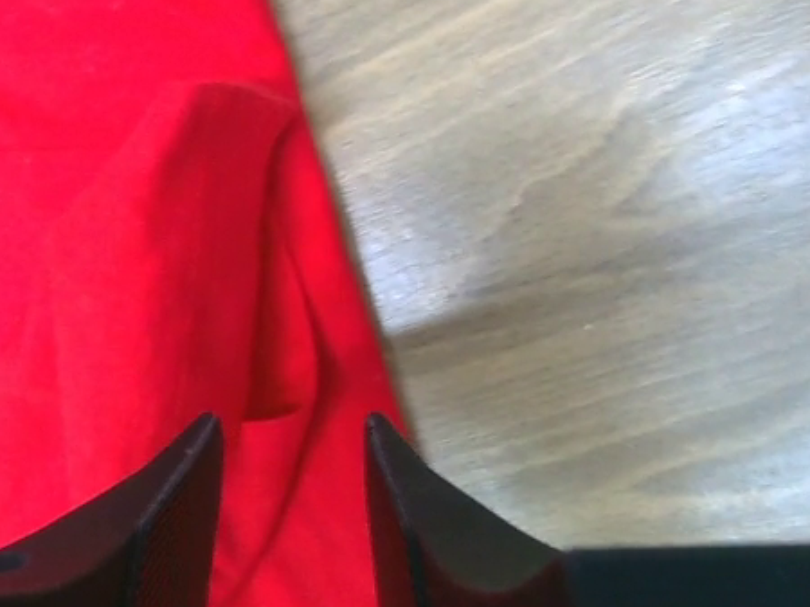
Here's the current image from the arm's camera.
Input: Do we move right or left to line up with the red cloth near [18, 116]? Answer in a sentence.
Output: The side of the gripper that the red cloth near [18, 116] is on is the left.
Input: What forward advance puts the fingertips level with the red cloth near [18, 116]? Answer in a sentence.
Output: Depth-wise, along the approach, the red cloth near [18, 116] lies in front of the fingers by 99 mm.
